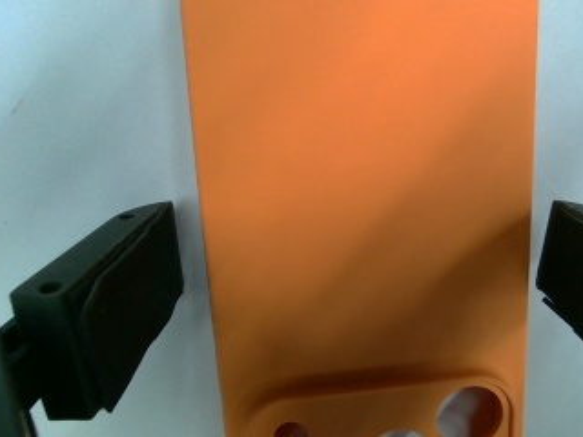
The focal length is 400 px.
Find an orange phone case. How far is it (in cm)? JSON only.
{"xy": [363, 97], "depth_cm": 8.0}
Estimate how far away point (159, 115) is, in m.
0.093
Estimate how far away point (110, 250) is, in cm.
6.5
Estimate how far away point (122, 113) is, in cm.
9.2
